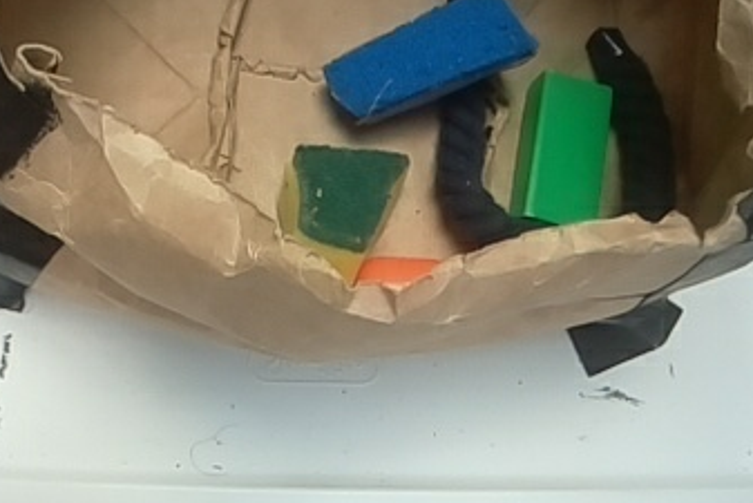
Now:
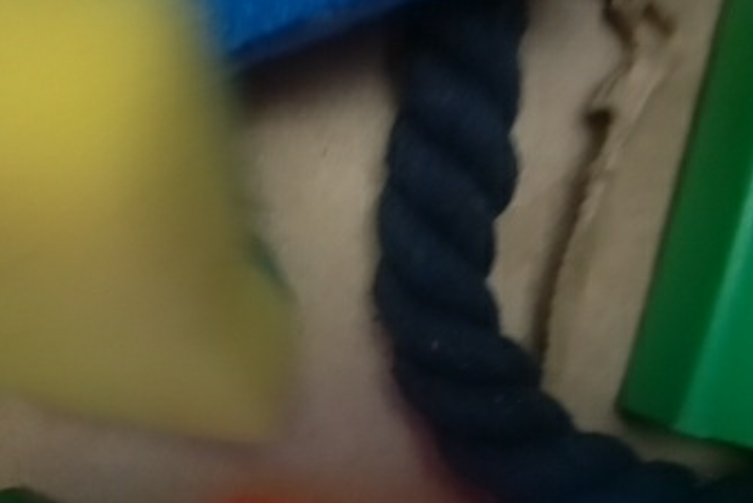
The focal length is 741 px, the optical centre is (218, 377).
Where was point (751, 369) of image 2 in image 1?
[548, 196]
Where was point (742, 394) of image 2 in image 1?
[546, 204]
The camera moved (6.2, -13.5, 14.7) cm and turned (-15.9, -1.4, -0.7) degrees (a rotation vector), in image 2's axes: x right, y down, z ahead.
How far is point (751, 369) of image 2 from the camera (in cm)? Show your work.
Match in image 1: (548, 196)
Lens distortion: too large to triangulate
Estimated depth ≈ 8.9 cm
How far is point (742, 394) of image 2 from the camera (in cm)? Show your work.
Match in image 1: (546, 204)
Lens distortion: too large to triangulate
Estimated depth ≈ 8.9 cm
